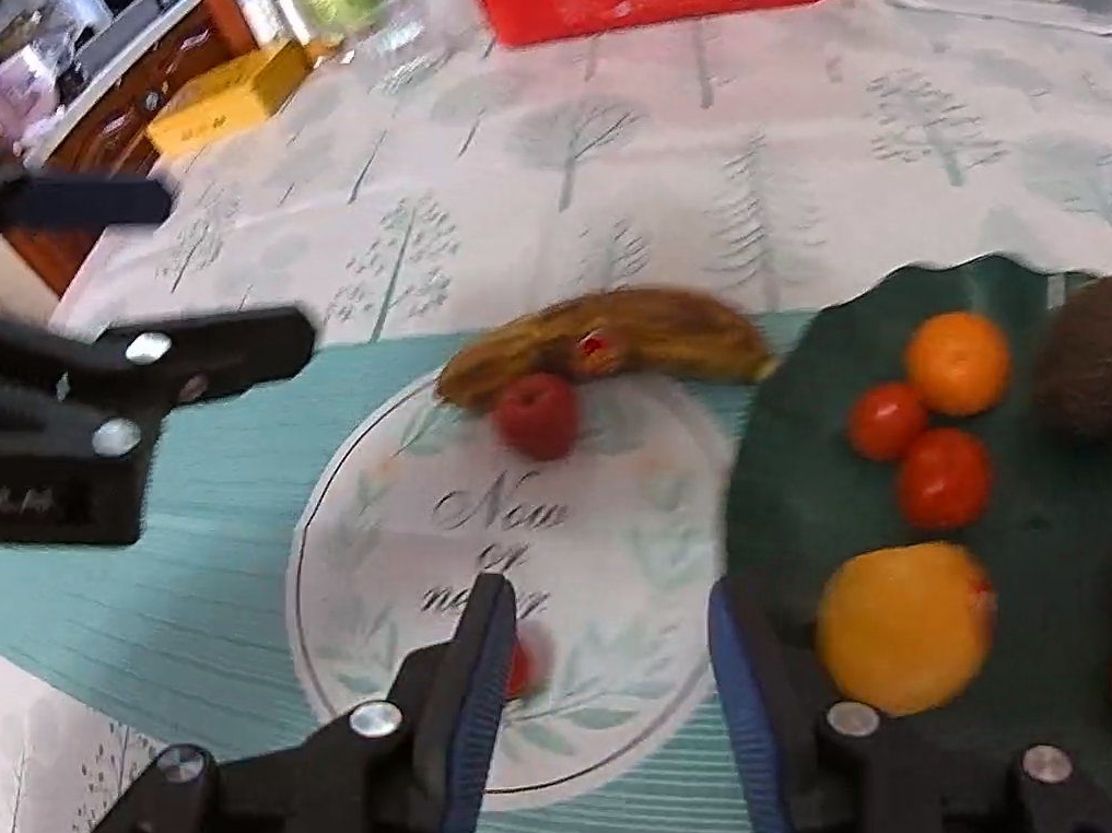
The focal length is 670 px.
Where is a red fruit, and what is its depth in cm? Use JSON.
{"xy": [537, 414], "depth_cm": 26.5}
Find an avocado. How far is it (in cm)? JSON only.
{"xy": [1105, 360], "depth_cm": 19.2}
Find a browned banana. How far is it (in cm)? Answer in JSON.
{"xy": [608, 335], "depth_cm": 27.5}
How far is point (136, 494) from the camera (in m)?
0.087
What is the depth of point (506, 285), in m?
0.347
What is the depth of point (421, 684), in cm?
8.9
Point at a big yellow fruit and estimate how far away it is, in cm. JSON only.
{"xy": [909, 628], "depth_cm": 16.7}
